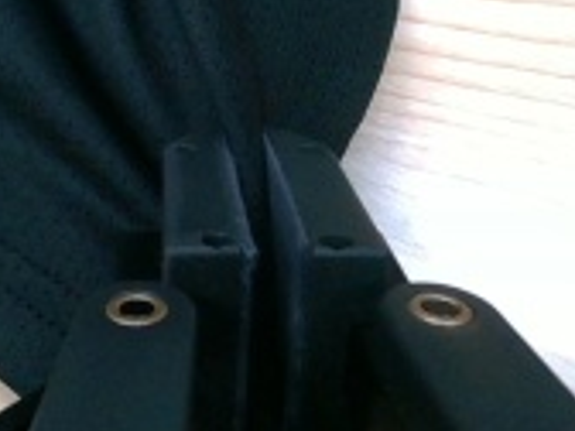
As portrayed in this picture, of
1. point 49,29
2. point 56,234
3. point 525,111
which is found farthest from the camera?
point 525,111

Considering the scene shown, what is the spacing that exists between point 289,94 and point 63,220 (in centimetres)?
4.6

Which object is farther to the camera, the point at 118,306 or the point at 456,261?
the point at 456,261

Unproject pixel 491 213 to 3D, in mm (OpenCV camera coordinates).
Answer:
(36, -1, 143)

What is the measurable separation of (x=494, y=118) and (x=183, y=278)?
0.091 m

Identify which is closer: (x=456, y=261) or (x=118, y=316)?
(x=118, y=316)

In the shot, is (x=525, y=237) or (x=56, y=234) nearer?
(x=56, y=234)

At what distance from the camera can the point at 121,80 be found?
0.400 feet

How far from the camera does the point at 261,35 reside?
0.136 m

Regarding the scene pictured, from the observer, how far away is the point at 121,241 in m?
0.106

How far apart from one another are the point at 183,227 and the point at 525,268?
79 millimetres

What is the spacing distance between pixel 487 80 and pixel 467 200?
0.027 m

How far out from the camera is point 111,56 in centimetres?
12.4

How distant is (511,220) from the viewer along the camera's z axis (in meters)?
0.143

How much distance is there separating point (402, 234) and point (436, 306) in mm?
61

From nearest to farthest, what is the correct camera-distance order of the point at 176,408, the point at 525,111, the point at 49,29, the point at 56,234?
1. the point at 176,408
2. the point at 56,234
3. the point at 49,29
4. the point at 525,111

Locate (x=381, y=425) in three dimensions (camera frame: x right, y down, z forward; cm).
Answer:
(0.9, 2.1, 8.0)

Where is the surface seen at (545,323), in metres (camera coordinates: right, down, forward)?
(0.043, 0.018, 0.137)

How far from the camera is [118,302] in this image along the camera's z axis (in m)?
0.073

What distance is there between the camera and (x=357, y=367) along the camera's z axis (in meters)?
0.083

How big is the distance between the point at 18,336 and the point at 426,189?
8.0 centimetres

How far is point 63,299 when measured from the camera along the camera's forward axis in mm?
97

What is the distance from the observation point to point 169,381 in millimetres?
63
